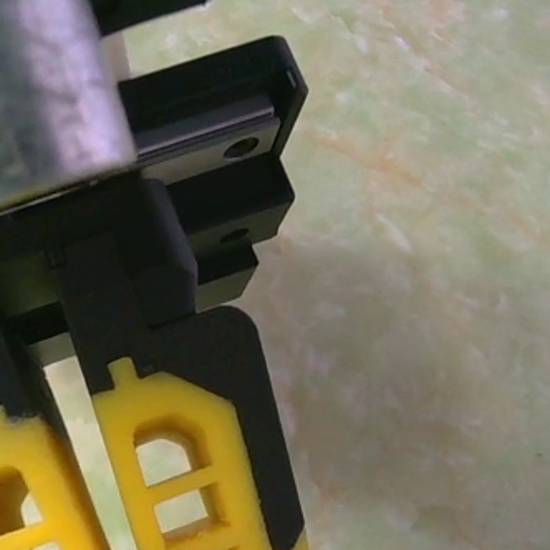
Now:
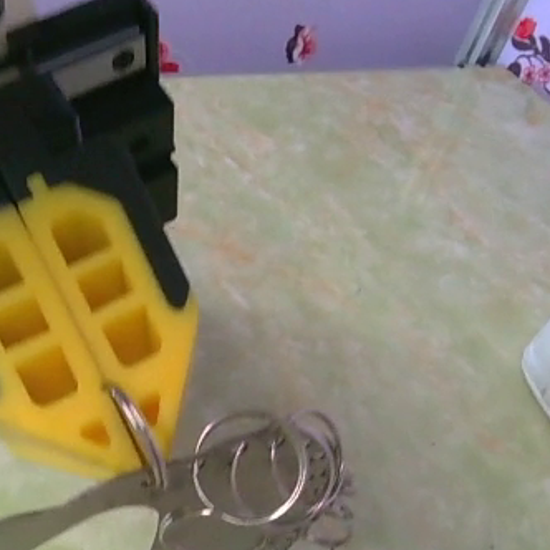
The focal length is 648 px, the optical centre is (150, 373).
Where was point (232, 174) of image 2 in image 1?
[403, 61]
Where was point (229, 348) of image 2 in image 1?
[379, 305]
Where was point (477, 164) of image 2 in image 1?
out of view
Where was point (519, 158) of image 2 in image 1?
out of view
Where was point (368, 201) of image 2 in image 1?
out of view
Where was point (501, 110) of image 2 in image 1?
out of view
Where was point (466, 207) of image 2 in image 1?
out of view
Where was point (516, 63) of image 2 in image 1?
out of view
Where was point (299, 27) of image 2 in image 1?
out of view
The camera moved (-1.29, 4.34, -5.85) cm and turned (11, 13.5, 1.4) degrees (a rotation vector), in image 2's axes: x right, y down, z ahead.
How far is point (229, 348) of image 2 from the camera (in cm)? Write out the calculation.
Match in image 1: (379, 305)
Lens distortion: small
Corrected for the turn = (379, 305) rotated by (-11, -13.5, -1.4) degrees = (217, 427)
Parallax in y = 427 − 348 = 79 px
Pixels from centre = 427 − 373 = 54 px
Depth = (focal length × move down − pixels from centre × move ahead) / parallax = (648 × 4.34 − 54 × (-5.85)) / 79 = (2812.32 − (-315.9)) / 79 = 3128.22 / 79 = 39.6 cm
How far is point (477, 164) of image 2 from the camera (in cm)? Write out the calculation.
Match in image 1: out of view, so can't triangulate
Estimated depth ≈ 56.8 cm
